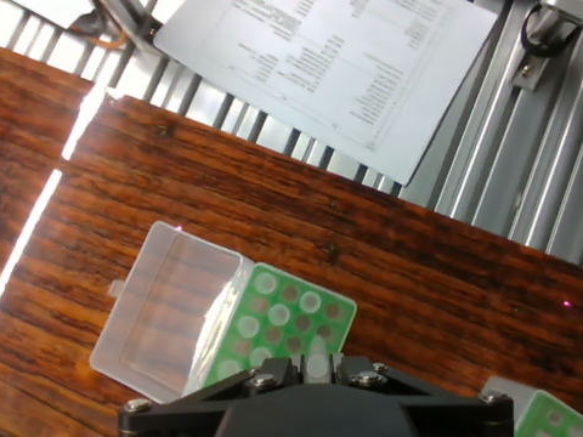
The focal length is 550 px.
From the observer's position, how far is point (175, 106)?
0.590 m

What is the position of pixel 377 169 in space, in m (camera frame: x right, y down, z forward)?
(0.089, -0.051, 0.566)

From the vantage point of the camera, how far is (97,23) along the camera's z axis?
23.74 inches

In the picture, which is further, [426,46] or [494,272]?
[426,46]

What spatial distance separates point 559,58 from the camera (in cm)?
57.4

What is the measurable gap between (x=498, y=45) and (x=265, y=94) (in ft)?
0.843

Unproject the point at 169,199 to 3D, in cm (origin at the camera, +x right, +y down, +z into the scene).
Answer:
(-12.5, -1.9, 57.4)

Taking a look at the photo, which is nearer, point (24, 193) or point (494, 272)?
point (494, 272)

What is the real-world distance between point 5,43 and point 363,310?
0.476 m

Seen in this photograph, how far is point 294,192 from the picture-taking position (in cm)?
56.8

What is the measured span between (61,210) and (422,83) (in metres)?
0.397

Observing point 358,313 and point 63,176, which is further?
point 63,176

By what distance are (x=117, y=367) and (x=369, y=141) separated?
0.321 m

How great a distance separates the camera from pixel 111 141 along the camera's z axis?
0.588 m

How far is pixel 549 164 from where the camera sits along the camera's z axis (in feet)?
1.831

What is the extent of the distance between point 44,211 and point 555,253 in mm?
523

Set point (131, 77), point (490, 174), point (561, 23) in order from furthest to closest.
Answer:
point (131, 77), point (490, 174), point (561, 23)

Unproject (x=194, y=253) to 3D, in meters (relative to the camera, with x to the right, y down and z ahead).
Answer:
(-0.083, 0.030, 0.483)

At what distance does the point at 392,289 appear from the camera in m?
0.547

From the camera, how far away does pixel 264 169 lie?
573 mm

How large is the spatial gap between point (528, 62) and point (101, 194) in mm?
465

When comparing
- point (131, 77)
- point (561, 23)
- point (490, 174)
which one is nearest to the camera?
point (561, 23)

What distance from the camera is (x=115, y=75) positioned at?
1.964ft
